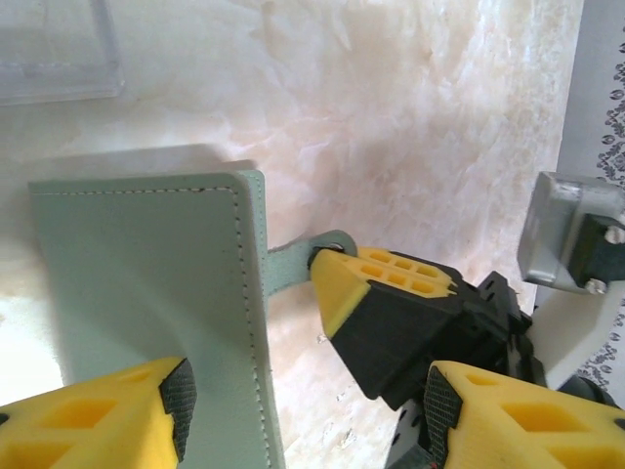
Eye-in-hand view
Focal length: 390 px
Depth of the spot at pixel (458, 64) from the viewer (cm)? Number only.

28.1

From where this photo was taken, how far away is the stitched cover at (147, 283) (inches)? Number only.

3.9

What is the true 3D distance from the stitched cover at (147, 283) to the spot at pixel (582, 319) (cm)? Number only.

14.9

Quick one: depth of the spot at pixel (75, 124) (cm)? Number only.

11.8

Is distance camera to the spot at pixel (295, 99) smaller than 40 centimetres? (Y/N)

Y

